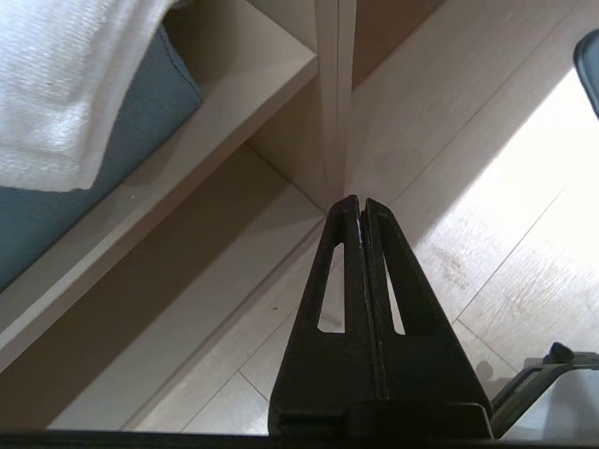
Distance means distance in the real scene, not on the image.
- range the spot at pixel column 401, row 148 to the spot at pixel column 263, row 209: 28 centimeters
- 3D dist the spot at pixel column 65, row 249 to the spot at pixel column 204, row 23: 17 centimeters
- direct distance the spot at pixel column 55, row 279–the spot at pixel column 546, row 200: 71 centimeters
